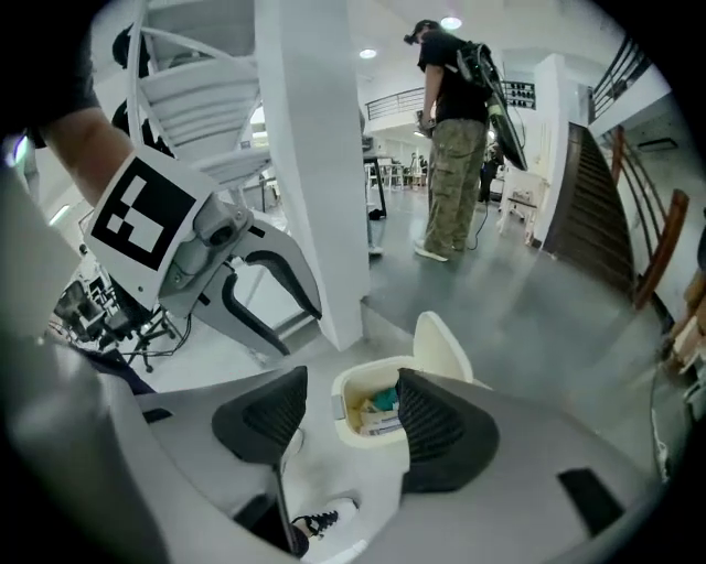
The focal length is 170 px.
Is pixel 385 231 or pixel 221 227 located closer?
pixel 221 227

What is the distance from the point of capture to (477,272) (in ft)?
3.236

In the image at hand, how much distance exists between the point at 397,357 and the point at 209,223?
533mm

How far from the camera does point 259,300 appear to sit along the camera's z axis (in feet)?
3.792

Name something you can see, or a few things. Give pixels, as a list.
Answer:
- bin (351, 416)

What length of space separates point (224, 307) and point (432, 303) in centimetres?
86.5

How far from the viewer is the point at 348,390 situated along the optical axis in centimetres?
48.7

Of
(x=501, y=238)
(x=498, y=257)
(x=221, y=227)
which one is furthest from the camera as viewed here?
(x=501, y=238)

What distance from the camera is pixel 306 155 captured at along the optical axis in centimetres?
39.1

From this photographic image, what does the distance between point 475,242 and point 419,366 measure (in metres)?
1.486

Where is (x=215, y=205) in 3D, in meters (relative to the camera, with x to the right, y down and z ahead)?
(-0.098, -0.057, 0.092)

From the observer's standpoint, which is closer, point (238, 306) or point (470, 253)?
point (238, 306)

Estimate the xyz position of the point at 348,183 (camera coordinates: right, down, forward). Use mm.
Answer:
(-19, -350, 521)

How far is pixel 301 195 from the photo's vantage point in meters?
0.451

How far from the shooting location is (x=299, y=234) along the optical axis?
596 millimetres

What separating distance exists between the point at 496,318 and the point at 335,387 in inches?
32.00

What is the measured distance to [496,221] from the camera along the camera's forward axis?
190.0 centimetres

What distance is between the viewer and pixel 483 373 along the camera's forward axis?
48.3cm
